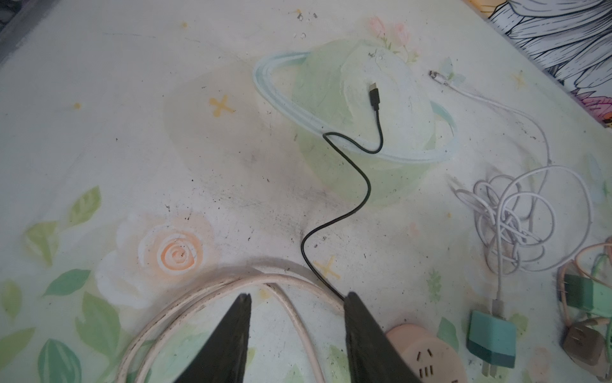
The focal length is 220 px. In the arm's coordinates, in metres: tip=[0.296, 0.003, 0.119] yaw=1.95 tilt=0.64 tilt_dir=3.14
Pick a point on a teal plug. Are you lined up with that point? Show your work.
Teal plug: pixel (491, 335)
Spot straight below the gripper: (267, 257)
Gap right in the picture ≈ 0.247 m
Gap up in the picture ≈ -0.090 m
Picture right, in the arm's axes = (cos(yaw), sin(yaw)) = (cos(1.95), sin(1.95)) = (-0.370, 0.929)
Picture up, in the arm's axes = (-sin(yaw), cos(yaw)) = (-0.929, -0.370)
Move = gap right * picture right + gap up * picture up = 0.247 * (-0.370, 0.929) + (-0.090) * (-0.929, -0.370) = (-0.008, 0.263) m
Target = tip + move = (0.296, 0.003) + (-0.008, 0.263) = (0.288, 0.266) m
Distance to move = sqrt((-0.008)^2 + 0.263^2) = 0.263 m
Lined up (within 0.02 m)? 0.263 >= 0.02, so no
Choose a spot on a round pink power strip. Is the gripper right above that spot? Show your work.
Round pink power strip: pixel (432, 359)
Spot straight below the gripper: (267, 257)
Gap right in the picture ≈ 0.157 m
Gap up in the picture ≈ -0.095 m
Picture right, in the arm's axes = (cos(yaw), sin(yaw)) = (cos(1.95), sin(1.95)) = (-0.370, 0.929)
Picture up, in the arm's axes = (-sin(yaw), cos(yaw)) = (-0.929, -0.370)
Move = gap right * picture right + gap up * picture up = 0.157 * (-0.370, 0.929) + (-0.095) * (-0.929, -0.370) = (0.030, 0.181) m
Target = tip + move = (0.296, 0.003) + (0.030, 0.181) = (0.326, 0.184) m
Distance to move = sqrt(0.030^2 + 0.181^2) = 0.183 m
Lined up (within 0.02 m)? 0.183 >= 0.02, so no
